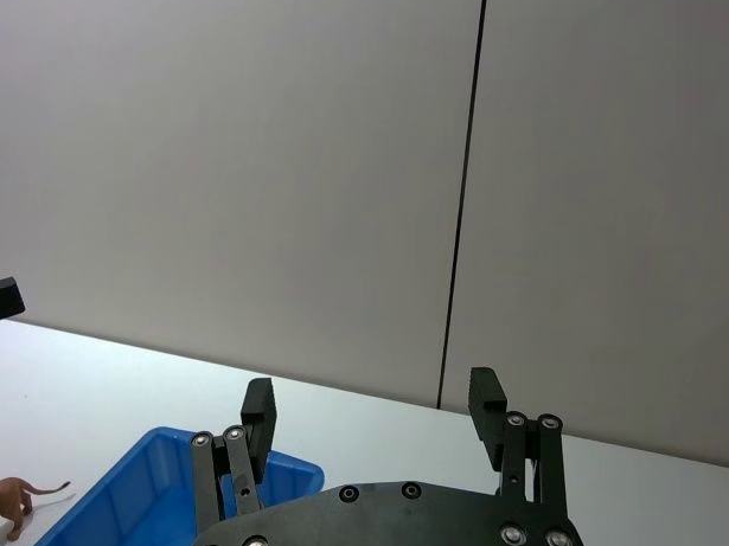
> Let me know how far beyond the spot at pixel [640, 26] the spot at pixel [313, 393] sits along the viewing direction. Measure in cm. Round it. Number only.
22
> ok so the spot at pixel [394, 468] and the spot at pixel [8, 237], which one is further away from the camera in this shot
spot at pixel [8, 237]
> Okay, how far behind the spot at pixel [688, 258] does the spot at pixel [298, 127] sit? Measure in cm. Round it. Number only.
7
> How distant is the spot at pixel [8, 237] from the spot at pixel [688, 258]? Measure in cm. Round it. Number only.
89
